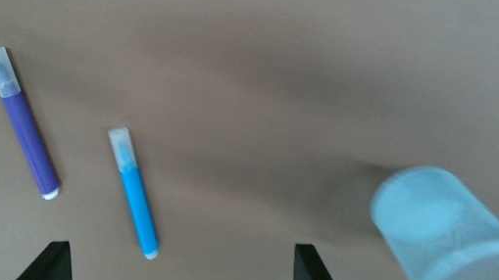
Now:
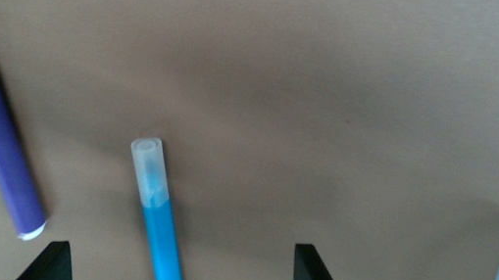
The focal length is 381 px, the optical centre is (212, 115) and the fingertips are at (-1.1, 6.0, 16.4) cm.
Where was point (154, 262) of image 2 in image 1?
[132, 213]
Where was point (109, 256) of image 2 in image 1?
[103, 209]
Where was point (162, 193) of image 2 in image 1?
[131, 162]
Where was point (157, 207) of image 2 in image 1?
[129, 171]
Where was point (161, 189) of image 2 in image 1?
[130, 160]
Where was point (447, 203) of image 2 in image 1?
[323, 161]
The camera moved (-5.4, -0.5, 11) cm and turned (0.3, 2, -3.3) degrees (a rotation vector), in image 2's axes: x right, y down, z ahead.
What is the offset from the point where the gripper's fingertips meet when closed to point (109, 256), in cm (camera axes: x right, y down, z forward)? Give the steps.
In image 1: (103, 209)
Lens distortion: small
Corrected for the turn = (103, 209) rotated by (-0.3, -2, 3.3) degrees = (83, 205)
Disparity in y = 205 - 256 = -51 px
Pixels from centre = 205 - 115 = 90 px
Depth = (focal length * move down - pixels from centre * move ahead) / disparity = (381 * (-0.5) - 90 * 11) / (-51) = (-190.5 - 990) / (-51) = -1180.5 / (-51) = 23.1 cm
Right of the camera ~ -6.3 cm
Down from the camera ~ 8.7 cm
Offset = (right, down, depth) - fingertips = (-6.3, 8.7, 23.1) - (-1.1, 6.0, 16.4) = (-5.2, 2.7, 6.7) cm
Between the fingers? no
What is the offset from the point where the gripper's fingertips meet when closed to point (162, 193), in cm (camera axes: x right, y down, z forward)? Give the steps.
In image 1: (131, 162)
Lens distortion: small
Corrected for the turn = (131, 162) rotated by (-0.3, -2, 3.3) degrees = (114, 159)
Disparity in x = 114 - 162 = -48 px
Pixels from centre = 114 - 212 = -98 px
Depth = (focal length * move right - pixels from centre * move ahead) / disparity = (381 * (-5.4) - (-98) * 11) / (-48) = (-2057.4 - (-1078)) / (-48) = -979.4 / (-48) = 20.4 cm
Right of the camera = (x - centre x) * depth / focal length = (162 - 212) * 20.4 / 381 = -2.7 cm
Down from the camera = (y - centre y) * depth / focal length = (193 - 115) * 20.4 / 381 = 4.2 cm
Offset = (right, down, depth) - fingertips = (-2.7, 4.2, 20.4) - (-1.1, 6.0, 16.4) = (-1.6, -1.8, 4.0) cm
Between the fingers? no
